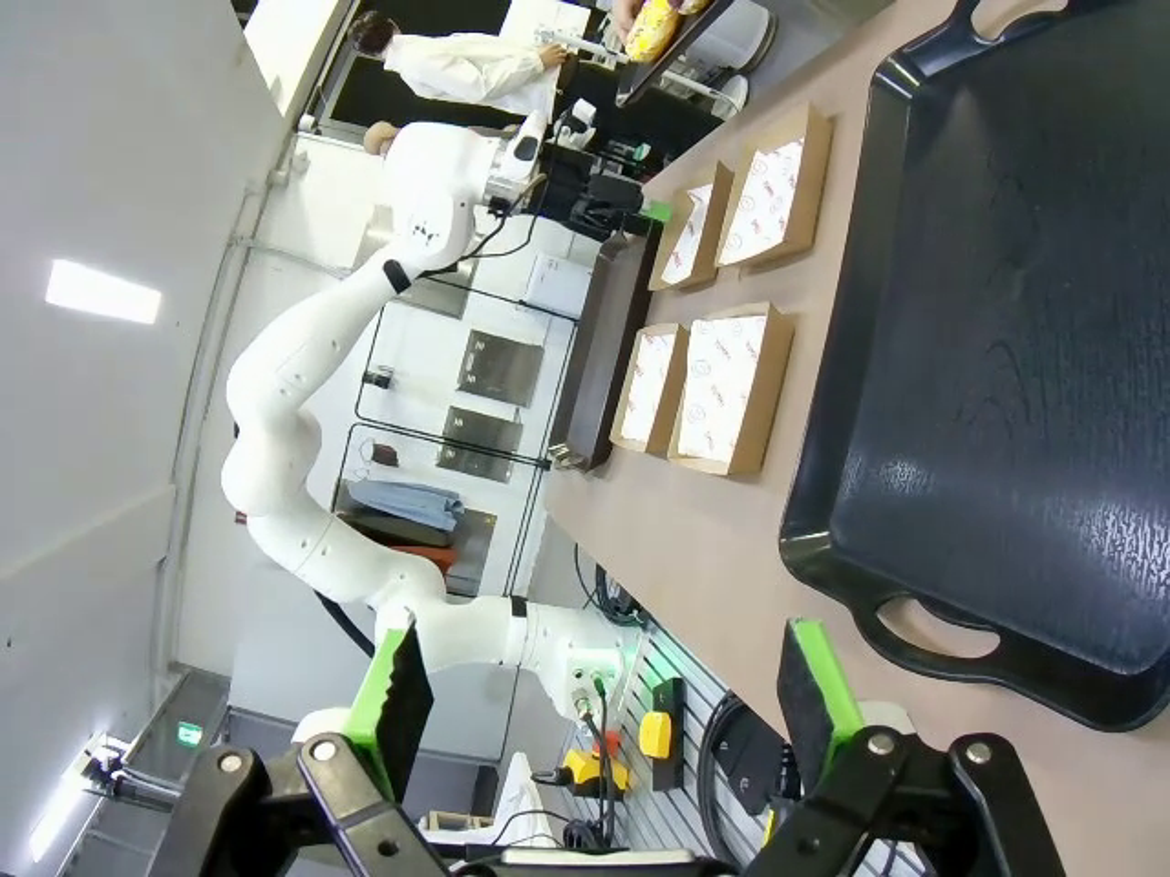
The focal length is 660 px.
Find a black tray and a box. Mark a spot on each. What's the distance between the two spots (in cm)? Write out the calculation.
Black tray: at (984, 474), depth: about 29.4 cm
Box: at (737, 351), depth: about 55.3 cm
Offset in the image plane: about 12.2 cm
Depth offset = 55.3 - 29.4 = 25.9 cm
Straight-line distance = sqrt(offset in the image plane^2 + depth offset^2) = sqrt(12.2^2 + 25.9^2) = 28.6 cm
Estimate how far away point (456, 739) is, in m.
4.291
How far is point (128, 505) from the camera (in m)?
2.834
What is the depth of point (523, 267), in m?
4.158
